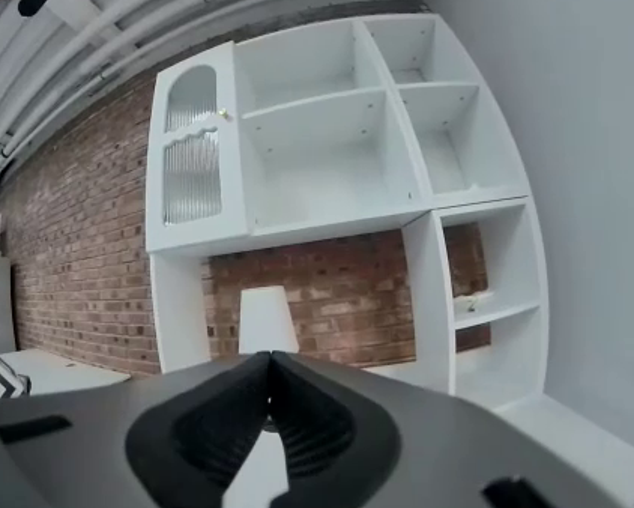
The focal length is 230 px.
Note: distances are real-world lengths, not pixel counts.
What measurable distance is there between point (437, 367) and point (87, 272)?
159.0 cm

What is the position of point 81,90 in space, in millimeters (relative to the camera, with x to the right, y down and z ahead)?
(-1516, -1107, 771)

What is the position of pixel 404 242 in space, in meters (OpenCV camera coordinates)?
(0.270, -0.033, 0.692)

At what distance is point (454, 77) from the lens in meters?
0.58

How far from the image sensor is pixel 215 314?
80.0 centimetres

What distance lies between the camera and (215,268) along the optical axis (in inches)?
31.88

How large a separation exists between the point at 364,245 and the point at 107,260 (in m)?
1.22

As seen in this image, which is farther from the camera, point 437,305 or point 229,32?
point 229,32

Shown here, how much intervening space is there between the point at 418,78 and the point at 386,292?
835 mm

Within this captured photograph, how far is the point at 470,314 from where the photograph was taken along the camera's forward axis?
1.621 ft

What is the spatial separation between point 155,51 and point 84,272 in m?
1.43

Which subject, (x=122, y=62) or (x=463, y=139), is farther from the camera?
(x=122, y=62)

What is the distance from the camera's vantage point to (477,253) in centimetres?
76.5

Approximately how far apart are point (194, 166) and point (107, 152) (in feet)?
3.40

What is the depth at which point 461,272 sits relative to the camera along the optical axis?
766 mm

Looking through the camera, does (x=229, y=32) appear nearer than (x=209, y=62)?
No

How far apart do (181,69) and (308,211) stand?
0.66m

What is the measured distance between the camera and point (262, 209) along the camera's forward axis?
0.63 metres

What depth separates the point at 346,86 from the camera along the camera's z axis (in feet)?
2.46

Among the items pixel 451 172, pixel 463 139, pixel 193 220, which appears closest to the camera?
pixel 193 220

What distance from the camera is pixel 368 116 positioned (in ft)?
1.99

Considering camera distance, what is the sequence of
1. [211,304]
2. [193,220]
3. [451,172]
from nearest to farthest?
[193,220]
[451,172]
[211,304]

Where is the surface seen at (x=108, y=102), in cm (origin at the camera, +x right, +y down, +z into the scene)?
(-135.4, -103.1, 91.9)
